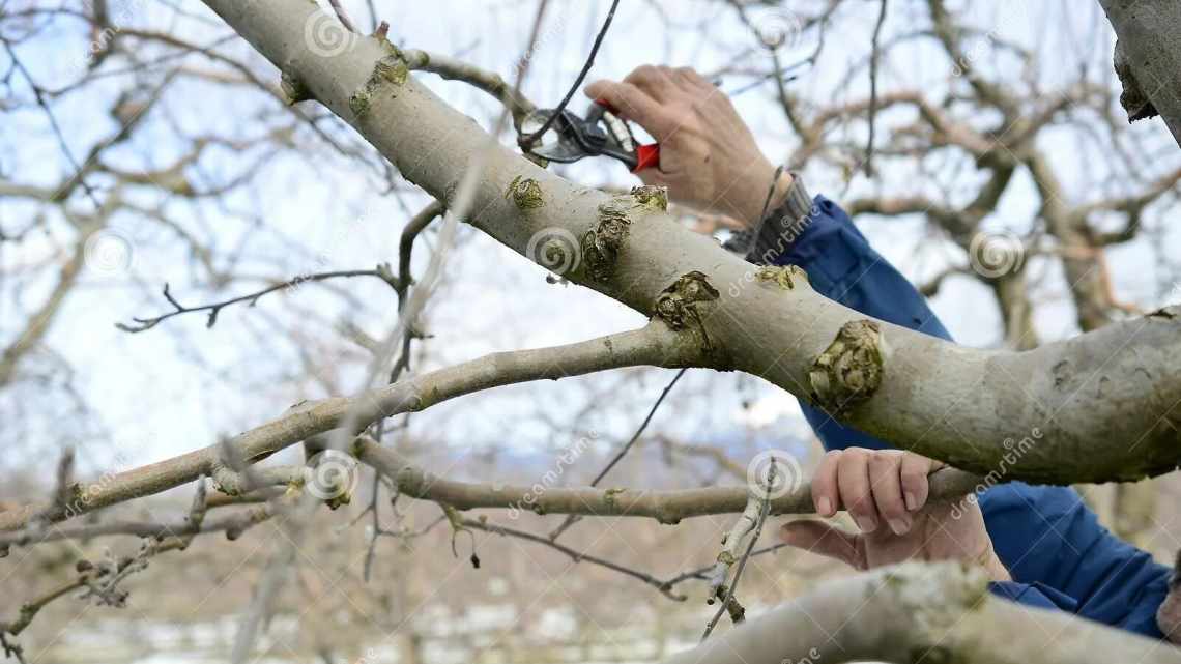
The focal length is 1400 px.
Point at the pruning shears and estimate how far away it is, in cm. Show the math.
Position in the image: (588, 137)
Opposite edges: (521, 125), (659, 149)
Apparent span = √((659 - 521)² + (149 - 125)²) = 140 px
Real span ≈ 9.0 cm
Distance = focal length × real span / apparent span = 1400 × 9.0 / 140 = 90.0 cm
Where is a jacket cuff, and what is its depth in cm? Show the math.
Position in the image: (776, 227)
Opposite edges: (747, 259), (808, 194)
Apparent span = √((808 - 747)² + (259 - 194)²) = 89 px
Real span ≈ 6.0 cm
Distance = focal length × real span / apparent span = 1400 × 6.0 / 89 = 94.4 cm
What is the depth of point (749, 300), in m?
0.62
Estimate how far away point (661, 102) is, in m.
0.91
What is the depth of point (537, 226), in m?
0.67
